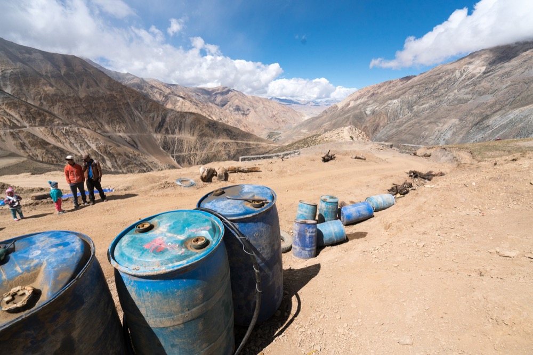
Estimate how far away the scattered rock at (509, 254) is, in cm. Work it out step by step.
Opposite edges: (498, 253), (517, 254)
True span ≈ 36.4 cm
Apparent span = √((517 − 498)² + (254 − 253)²) = 19 px
Focal length ≈ 230 px
Depth = focal length × true span / apparent span = 230 × 36.4 / 19 = 440.6 cm
